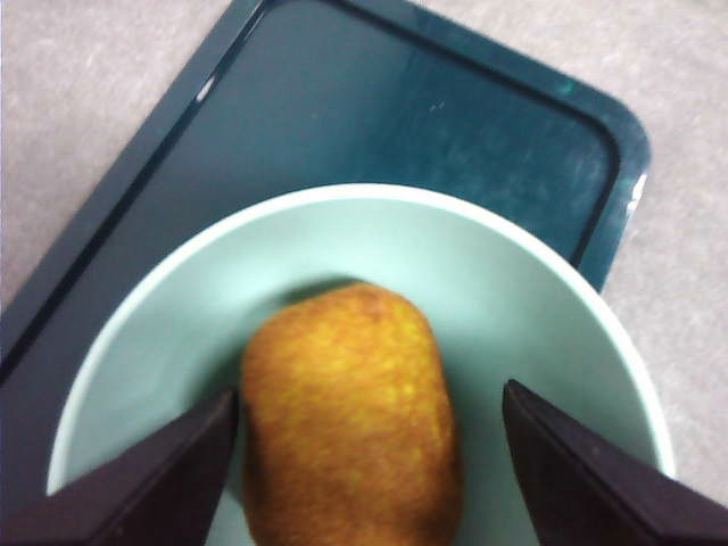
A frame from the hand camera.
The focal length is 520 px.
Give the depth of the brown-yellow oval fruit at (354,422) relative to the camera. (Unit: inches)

4.5

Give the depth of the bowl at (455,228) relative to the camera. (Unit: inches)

4.9

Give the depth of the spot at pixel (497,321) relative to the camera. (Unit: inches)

5.4

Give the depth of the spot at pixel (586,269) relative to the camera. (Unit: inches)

6.8

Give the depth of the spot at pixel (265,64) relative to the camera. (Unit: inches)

7.7

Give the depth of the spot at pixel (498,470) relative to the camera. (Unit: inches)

5.9

